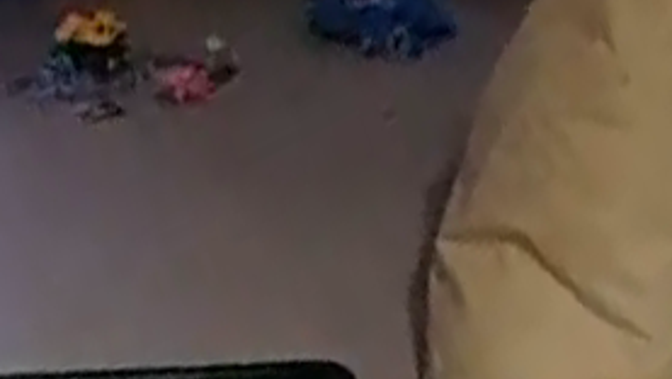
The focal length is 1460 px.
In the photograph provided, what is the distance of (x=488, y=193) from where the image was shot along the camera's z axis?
149.9 centimetres

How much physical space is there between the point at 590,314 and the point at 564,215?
110mm

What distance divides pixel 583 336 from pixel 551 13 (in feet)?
1.110

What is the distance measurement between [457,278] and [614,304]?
0.547 ft

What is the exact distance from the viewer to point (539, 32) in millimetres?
1462

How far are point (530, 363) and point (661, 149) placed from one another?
10.26 inches

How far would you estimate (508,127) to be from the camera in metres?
1.503

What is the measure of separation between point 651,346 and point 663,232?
0.399 feet

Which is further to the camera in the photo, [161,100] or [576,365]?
[161,100]

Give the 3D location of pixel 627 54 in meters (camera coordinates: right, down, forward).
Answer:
(0.295, -0.136, 1.459)

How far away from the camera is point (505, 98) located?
150.5 centimetres

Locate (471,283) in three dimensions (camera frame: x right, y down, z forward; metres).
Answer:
(0.141, 0.097, 1.512)

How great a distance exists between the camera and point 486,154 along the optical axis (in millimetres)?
1521

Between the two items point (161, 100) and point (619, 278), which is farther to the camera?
point (161, 100)

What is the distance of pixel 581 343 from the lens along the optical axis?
1.513 metres

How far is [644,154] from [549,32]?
0.162 m

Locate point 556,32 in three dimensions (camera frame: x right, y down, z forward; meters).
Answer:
(0.221, -0.157, 1.446)

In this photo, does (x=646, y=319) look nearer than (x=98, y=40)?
Yes

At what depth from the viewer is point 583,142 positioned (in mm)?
1478

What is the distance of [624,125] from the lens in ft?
4.843

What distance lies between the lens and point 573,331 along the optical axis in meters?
1.511
